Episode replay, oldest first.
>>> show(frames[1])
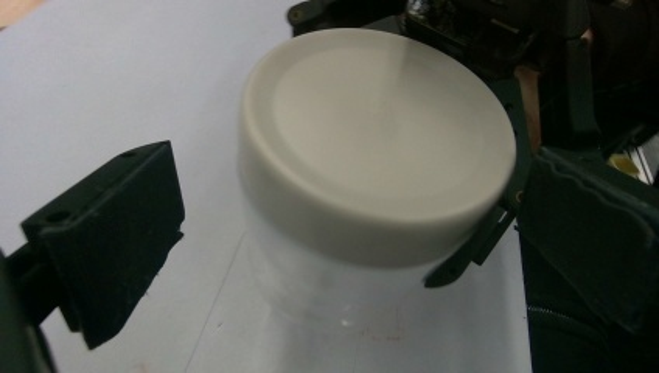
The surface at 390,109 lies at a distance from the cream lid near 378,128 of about 0.010 m.
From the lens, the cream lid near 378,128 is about 0.108 m away.
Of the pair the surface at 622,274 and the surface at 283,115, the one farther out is the surface at 283,115.
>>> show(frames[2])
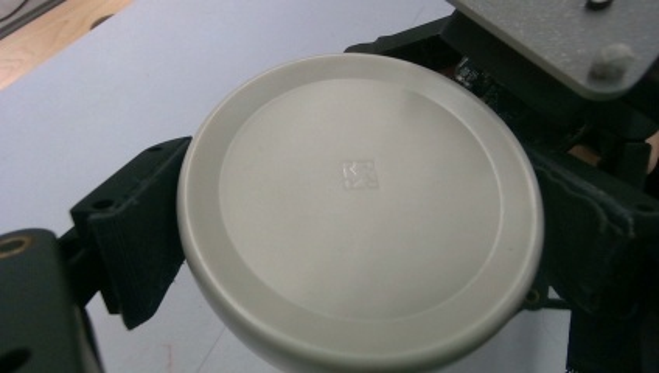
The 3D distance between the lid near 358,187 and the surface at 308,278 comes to 0.024 m.
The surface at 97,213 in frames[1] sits 0.060 m from the camera.
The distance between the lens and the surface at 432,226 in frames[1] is 0.094 m.
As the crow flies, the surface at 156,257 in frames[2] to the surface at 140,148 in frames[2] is 0.248 m.
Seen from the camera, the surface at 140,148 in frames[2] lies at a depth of 0.285 m.
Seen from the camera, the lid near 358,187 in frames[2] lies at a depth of 0.080 m.
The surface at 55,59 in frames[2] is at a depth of 0.342 m.
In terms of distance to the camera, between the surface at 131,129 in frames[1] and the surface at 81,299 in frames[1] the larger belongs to the surface at 131,129 in frames[1].
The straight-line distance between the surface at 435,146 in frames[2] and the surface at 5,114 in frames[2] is 0.389 m.
